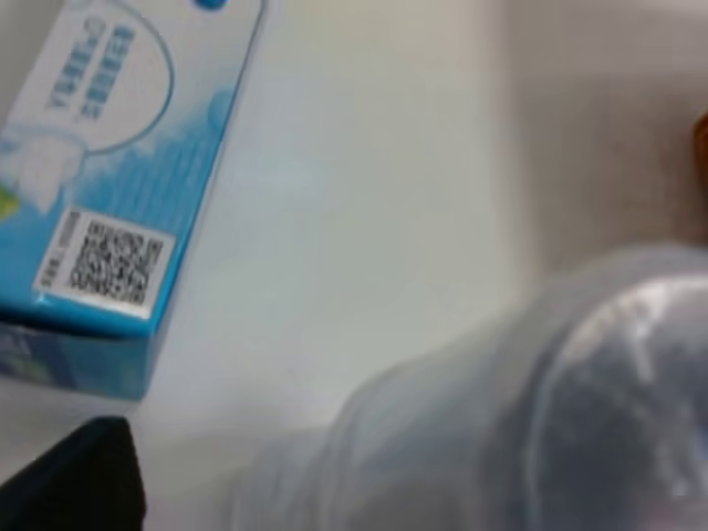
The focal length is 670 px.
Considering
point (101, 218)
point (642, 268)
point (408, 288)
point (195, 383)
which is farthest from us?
point (642, 268)

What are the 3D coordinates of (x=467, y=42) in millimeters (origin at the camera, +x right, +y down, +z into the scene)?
(42, -88, 264)

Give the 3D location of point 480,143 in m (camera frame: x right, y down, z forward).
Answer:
(0.044, -0.046, 0.246)

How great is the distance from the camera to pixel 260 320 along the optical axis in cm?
19.4

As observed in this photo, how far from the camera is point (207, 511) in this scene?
17.0 centimetres

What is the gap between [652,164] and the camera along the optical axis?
265 mm

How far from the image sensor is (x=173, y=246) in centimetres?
13.2

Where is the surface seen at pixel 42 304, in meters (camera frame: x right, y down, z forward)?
(-0.056, 0.006, 0.120)

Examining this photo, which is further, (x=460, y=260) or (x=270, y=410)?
(x=460, y=260)

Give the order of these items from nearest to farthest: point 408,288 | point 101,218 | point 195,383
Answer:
1. point 101,218
2. point 195,383
3. point 408,288

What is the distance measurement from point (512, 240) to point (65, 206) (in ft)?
0.49

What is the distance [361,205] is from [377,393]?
61 millimetres

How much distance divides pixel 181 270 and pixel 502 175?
5.55 inches

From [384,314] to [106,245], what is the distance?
0.322 ft

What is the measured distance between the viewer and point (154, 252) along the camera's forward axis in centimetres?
13.0

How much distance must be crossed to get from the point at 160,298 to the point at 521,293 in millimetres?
135

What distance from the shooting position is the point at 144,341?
12.6cm

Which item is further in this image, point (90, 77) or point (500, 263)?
point (500, 263)

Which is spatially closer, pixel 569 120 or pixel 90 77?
pixel 90 77

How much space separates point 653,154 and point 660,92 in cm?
3.4

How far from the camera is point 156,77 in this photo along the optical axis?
0.15 m

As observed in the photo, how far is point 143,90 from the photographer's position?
14.5cm

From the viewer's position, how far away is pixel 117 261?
0.417 ft
